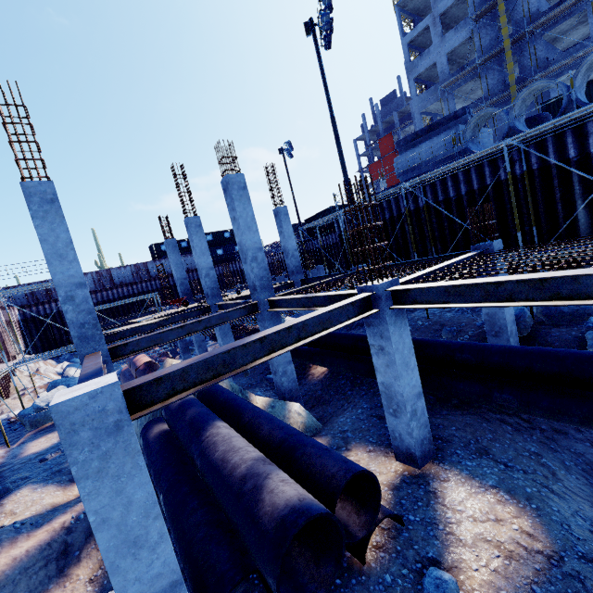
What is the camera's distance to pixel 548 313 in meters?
9.79

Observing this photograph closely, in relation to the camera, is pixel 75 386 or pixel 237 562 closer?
pixel 75 386

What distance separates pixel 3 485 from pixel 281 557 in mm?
10569

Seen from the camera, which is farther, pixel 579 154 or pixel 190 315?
pixel 190 315

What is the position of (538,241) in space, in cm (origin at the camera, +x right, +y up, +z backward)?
(916, 208, -1121)

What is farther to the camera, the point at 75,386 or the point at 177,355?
the point at 177,355

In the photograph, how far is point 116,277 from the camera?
115 ft

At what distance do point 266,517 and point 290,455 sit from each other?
1.56m

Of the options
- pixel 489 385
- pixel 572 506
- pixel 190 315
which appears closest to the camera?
pixel 572 506

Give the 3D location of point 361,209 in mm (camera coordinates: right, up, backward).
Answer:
(1228, 1629, -5574)

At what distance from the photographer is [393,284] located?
5.86 m

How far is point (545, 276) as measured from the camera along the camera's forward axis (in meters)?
3.69

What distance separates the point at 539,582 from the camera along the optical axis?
3779 mm

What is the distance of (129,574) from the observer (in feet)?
10.4

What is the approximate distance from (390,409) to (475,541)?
235cm

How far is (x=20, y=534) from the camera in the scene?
250 inches

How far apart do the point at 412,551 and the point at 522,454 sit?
3665 mm

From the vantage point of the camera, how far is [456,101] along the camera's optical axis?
36.9 metres

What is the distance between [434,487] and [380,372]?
7.30ft

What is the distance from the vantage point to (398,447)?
6.35 meters

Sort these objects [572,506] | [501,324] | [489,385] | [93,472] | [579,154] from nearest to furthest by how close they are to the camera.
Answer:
[93,472], [572,506], [489,385], [501,324], [579,154]

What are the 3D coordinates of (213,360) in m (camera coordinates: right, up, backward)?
(-1.14, -0.88, -4.07)

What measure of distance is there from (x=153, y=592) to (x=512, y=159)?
49.4ft
